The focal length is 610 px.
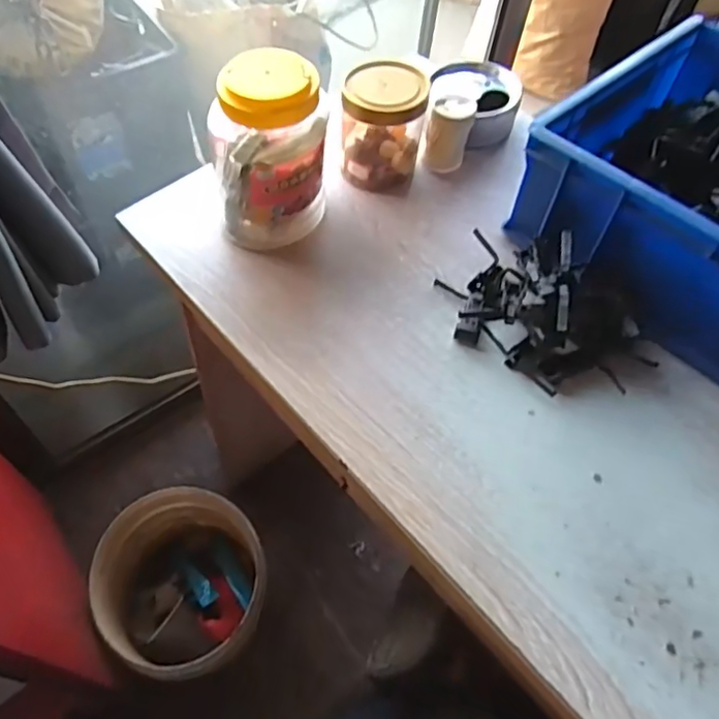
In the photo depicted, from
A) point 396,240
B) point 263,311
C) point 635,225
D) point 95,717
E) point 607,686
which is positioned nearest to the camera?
point 607,686

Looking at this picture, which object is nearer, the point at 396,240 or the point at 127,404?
the point at 396,240

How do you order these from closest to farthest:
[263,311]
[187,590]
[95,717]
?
[263,311] → [95,717] → [187,590]

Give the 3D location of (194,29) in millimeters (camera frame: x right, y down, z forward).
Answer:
(-305, -613, 1040)

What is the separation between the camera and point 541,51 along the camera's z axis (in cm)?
182.2

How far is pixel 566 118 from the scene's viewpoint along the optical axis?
21.76 inches

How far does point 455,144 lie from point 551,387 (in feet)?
0.959

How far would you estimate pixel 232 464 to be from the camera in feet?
3.606

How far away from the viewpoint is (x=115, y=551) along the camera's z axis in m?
0.953

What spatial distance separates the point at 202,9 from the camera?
3.489ft

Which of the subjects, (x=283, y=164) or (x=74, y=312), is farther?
(x=74, y=312)

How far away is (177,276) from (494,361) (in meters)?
0.303

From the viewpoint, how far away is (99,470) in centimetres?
124.2

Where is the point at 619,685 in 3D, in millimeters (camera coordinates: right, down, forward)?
(157, 201, 434)

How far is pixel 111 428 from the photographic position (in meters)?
1.232

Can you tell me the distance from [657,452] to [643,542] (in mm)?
76

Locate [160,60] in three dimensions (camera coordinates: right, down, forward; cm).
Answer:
(-37.3, -56.2, 104.8)

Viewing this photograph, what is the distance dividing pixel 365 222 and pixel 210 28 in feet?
2.210

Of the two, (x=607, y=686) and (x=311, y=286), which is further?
(x=311, y=286)

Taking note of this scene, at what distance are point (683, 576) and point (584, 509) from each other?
7.0 centimetres

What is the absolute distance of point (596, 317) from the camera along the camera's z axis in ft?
1.811

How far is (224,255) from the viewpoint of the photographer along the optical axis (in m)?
0.594

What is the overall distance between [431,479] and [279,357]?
0.533ft
